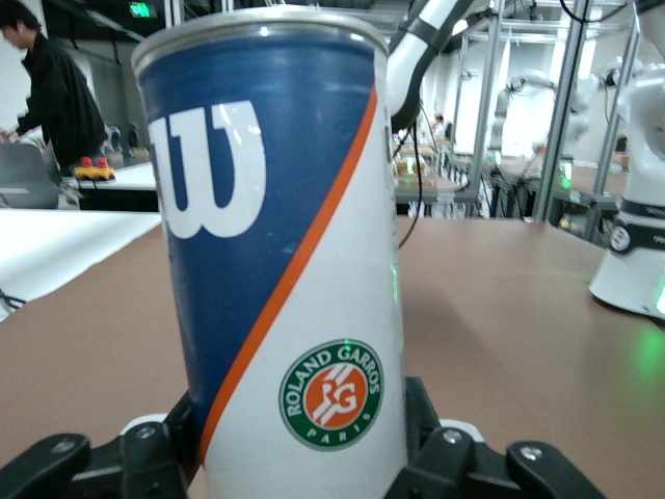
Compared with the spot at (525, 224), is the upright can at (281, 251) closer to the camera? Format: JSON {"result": true}
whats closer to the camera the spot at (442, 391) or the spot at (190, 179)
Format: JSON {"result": "spot at (190, 179)"}
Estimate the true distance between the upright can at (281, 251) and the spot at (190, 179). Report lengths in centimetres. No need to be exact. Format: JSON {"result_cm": 3}
